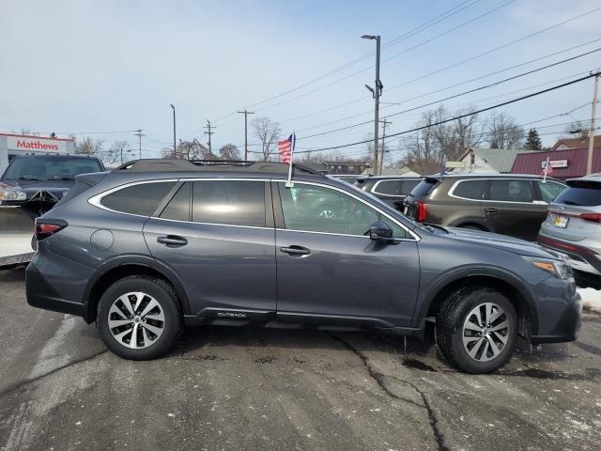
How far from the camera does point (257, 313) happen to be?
4074mm

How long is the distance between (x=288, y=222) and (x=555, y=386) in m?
2.67

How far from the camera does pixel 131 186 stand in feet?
14.1

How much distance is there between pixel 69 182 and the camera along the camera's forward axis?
7.87m

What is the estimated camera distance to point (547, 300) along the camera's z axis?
3977 mm

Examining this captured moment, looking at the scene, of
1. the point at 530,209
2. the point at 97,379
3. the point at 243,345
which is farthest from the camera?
the point at 530,209

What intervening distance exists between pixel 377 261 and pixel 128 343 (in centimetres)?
232

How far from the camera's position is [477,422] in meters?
3.26

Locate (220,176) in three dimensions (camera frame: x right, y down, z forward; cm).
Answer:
(-75, -46, 429)

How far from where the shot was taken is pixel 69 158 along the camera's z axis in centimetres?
856

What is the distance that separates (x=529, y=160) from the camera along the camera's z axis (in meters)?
42.8

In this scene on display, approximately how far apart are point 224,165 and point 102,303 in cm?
169

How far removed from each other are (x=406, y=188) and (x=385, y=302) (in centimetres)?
848

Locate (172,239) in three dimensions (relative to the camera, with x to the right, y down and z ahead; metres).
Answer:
(-1.13, 0.12, 4.07)

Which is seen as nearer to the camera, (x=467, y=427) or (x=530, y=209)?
(x=467, y=427)

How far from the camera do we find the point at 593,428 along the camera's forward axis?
323 centimetres

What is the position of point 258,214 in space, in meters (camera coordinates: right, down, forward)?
(-0.38, -0.10, 4.16)

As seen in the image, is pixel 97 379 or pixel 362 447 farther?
pixel 97 379

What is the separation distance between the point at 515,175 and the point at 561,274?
509 cm

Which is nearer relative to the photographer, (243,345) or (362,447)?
(362,447)

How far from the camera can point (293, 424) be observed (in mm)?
3178

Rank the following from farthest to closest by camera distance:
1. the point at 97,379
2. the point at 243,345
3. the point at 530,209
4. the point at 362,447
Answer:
1. the point at 530,209
2. the point at 243,345
3. the point at 97,379
4. the point at 362,447

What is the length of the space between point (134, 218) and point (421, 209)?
5.57m
